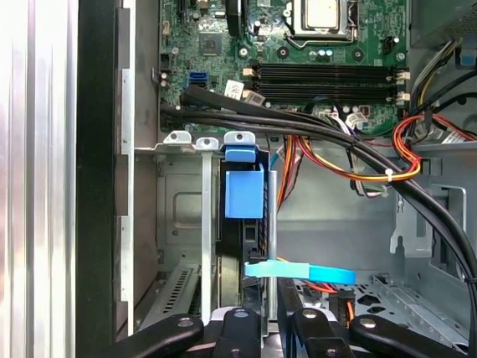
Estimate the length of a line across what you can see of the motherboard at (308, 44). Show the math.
True size ≈ 24.6 cm
Edges: (160, 44), (406, 44)
Size in the image = 406 − 160 = 246 px
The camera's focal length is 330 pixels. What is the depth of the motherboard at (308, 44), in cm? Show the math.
Distance = focal length × true size ÷ size in the image = 330 × 24.6 ÷ 246 = 33.0 cm
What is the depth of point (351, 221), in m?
0.345
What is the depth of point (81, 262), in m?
0.163
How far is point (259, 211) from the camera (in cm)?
18.3
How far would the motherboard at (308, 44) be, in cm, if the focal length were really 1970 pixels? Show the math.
Distance = focal length × true size ÷ size in the image = 1970 × 24.6 ÷ 246 = 197.0 cm
